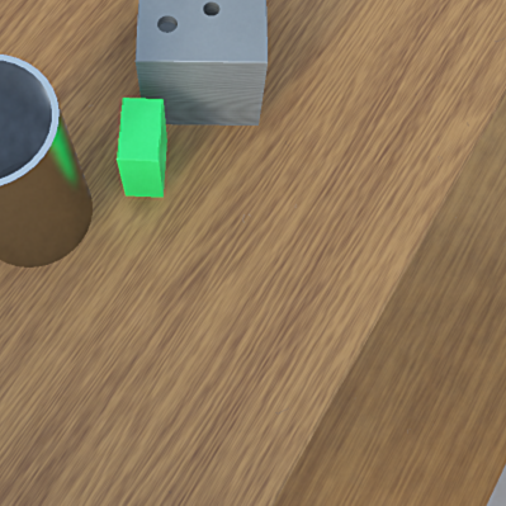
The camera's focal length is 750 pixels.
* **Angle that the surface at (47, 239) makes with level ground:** 90 degrees
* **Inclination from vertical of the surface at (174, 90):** 0 degrees
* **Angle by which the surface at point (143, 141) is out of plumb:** 90 degrees
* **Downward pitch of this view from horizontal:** 71 degrees
